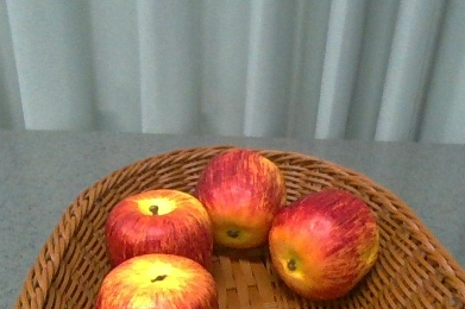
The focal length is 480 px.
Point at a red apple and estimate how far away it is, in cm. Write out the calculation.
Position in the image: (242, 185)
Opposite edges: (216, 243), (258, 154)
Size in the image = sqrt((258 - 216)**2 + (243 - 154)**2) = 98 px
True size ~ 7.5 cm
Distance from the camera = focal length * true size / size in the image = 480 * 7.5 / 98 = 36.7 cm
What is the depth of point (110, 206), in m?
0.360
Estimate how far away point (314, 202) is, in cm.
30.5
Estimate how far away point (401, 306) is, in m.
0.289
